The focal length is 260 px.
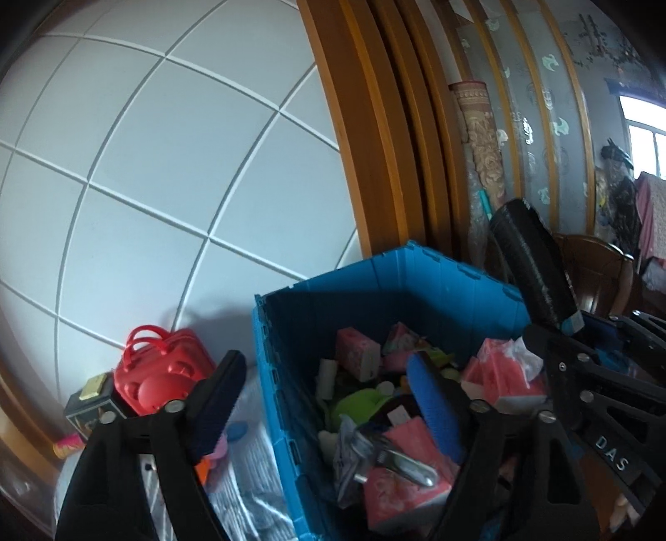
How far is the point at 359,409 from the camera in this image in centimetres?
42.4

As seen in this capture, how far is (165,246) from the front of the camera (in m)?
0.578

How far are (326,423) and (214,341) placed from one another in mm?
445

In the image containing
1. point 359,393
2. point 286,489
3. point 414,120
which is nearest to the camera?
point 286,489

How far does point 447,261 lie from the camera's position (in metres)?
0.466

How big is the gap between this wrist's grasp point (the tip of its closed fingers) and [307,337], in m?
0.469

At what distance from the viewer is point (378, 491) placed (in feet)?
0.571

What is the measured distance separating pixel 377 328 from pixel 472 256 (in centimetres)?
60.2

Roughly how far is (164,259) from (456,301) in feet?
2.333

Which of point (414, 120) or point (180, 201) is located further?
point (414, 120)

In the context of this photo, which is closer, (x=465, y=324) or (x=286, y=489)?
(x=286, y=489)

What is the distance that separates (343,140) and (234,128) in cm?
29.9

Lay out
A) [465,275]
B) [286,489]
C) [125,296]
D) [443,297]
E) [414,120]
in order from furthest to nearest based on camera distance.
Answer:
[414,120], [125,296], [443,297], [465,275], [286,489]

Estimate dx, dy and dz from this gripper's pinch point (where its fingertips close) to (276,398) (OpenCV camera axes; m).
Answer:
(-0.058, 0.094, 0.134)

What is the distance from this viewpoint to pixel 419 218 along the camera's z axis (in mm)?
749

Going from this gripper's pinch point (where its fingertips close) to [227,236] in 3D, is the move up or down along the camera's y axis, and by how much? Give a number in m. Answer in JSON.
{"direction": "up", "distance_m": 0.165}

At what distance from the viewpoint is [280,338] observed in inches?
19.25

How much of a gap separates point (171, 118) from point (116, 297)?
0.511m

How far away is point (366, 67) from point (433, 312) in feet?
2.300

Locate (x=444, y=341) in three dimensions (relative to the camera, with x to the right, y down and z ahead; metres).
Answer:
(0.265, 0.129, 0.534)

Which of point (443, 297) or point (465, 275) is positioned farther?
point (443, 297)

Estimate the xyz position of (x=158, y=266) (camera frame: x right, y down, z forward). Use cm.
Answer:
(-45.9, -4.9, 58.3)

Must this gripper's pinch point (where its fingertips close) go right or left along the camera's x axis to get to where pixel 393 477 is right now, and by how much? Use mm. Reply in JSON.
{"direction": "right", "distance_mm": 60}

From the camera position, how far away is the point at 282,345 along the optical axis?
461 mm

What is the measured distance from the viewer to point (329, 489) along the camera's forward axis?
19.2 centimetres

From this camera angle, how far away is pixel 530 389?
0.744ft

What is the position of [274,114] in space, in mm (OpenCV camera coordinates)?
(-153, -479, 597)
